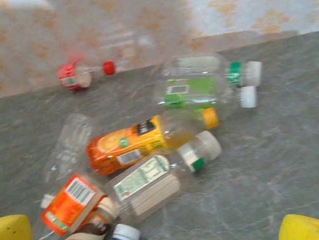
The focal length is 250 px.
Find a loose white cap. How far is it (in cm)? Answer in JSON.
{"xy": [247, 97], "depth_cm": 36.6}
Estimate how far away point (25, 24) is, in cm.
53.2
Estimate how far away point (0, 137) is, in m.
0.600
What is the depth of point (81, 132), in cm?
41.7
